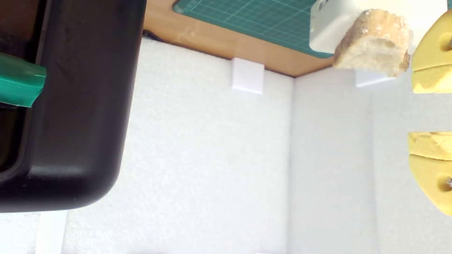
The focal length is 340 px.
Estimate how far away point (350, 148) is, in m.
0.62
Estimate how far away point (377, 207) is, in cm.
56.1
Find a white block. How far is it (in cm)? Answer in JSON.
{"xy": [247, 70], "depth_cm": 71.0}
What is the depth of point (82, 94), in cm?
21.2
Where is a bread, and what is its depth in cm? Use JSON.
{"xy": [370, 50], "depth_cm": 41.3}
